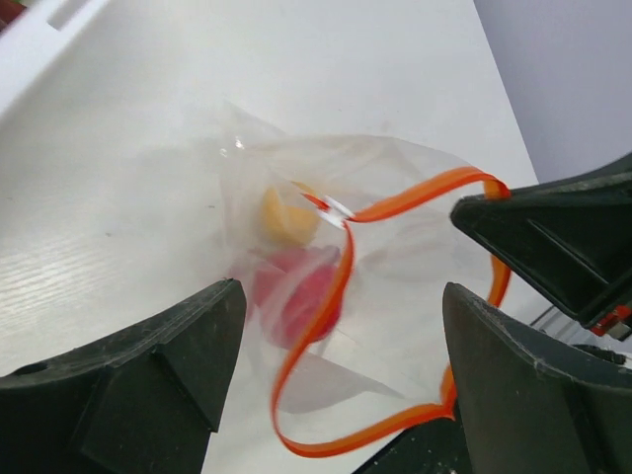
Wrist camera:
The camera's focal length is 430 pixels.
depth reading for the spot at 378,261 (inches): 20.1
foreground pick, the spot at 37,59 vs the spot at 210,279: spot at 37,59
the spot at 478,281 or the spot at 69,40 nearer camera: spot at 69,40
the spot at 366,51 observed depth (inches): 22.6
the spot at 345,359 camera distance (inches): 18.1
